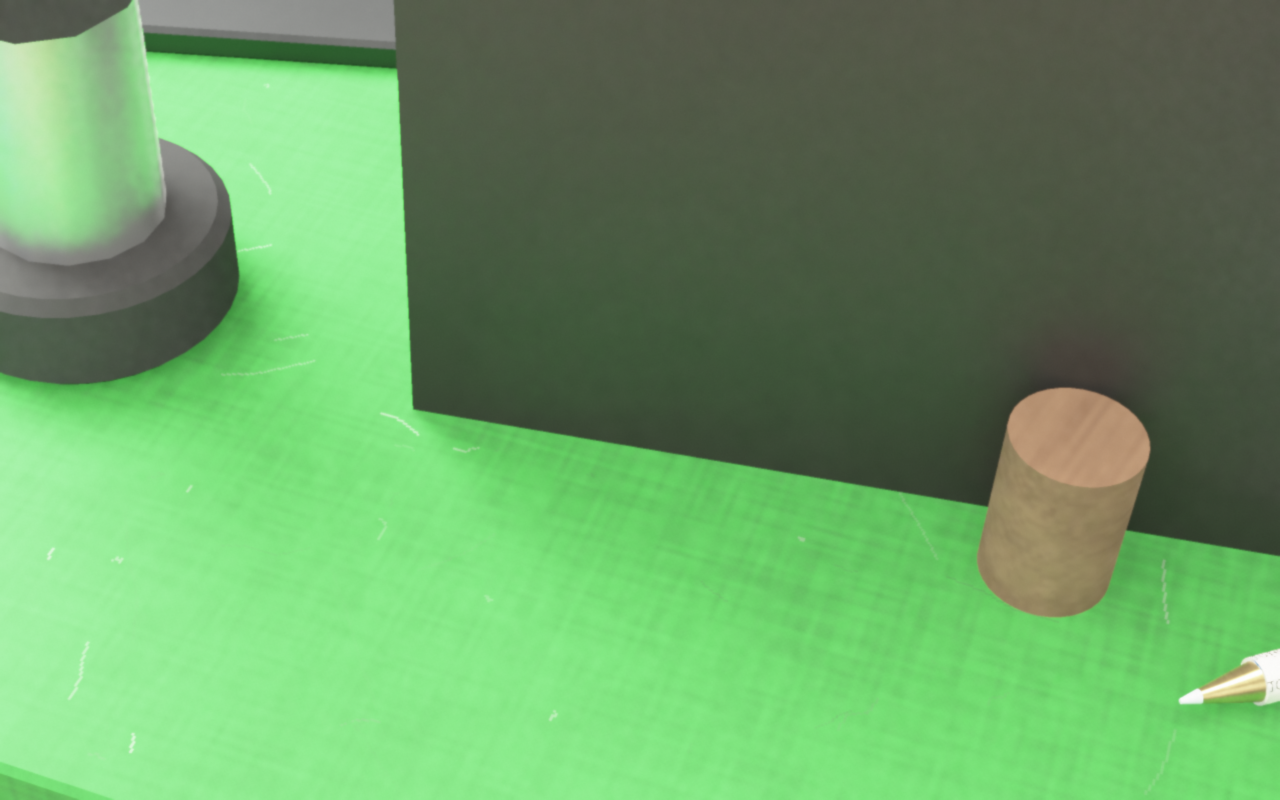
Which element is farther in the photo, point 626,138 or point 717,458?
point 717,458

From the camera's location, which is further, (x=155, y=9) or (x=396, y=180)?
(x=155, y=9)

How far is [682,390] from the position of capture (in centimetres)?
59.8

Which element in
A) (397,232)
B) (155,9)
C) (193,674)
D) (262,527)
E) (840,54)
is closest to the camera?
(840,54)

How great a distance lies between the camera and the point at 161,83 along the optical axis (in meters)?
0.745

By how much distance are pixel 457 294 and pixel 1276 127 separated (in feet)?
0.763

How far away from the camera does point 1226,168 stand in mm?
510

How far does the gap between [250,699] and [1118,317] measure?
0.257 meters

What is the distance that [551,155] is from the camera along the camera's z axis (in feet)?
1.799

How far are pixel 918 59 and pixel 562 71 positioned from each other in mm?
93

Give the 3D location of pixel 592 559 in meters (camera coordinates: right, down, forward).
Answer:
(-0.014, 0.046, 0.584)

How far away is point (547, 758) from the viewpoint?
53.2 cm

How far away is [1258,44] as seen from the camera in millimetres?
484

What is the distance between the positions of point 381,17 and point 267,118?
6.4cm

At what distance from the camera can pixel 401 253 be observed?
68.0 cm

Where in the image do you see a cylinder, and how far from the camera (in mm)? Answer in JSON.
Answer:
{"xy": [1061, 501], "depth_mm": 544}

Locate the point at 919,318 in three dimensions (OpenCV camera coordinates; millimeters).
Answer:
(78, -23, 562)

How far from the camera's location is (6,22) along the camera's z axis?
540 mm
